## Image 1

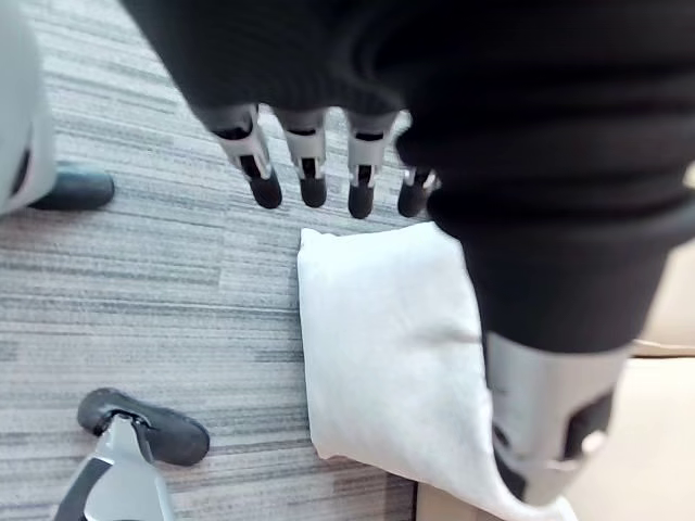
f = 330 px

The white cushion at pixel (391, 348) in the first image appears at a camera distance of 376 millimetres.
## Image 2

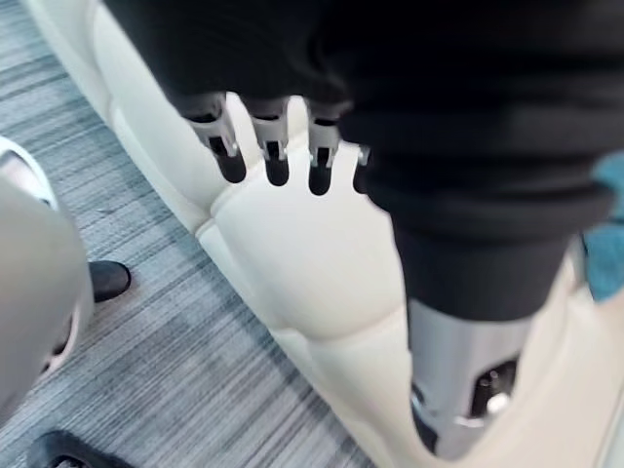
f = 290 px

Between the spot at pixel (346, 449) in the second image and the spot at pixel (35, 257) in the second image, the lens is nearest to the spot at pixel (35, 257) in the second image.
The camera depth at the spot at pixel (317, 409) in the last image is 596 millimetres.
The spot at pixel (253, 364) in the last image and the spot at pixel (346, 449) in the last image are 273 millimetres apart.
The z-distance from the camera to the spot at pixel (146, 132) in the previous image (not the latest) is 496 millimetres.
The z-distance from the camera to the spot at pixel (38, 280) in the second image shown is 182 millimetres.
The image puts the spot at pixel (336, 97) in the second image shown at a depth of 68 millimetres.
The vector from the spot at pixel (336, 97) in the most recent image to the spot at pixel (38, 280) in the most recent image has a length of 218 millimetres.
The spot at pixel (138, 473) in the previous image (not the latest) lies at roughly 307 millimetres from the camera.
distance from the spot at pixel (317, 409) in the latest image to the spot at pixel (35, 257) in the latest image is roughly 556 millimetres
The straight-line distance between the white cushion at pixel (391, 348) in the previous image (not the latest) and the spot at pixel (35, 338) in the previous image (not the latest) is 477 millimetres.
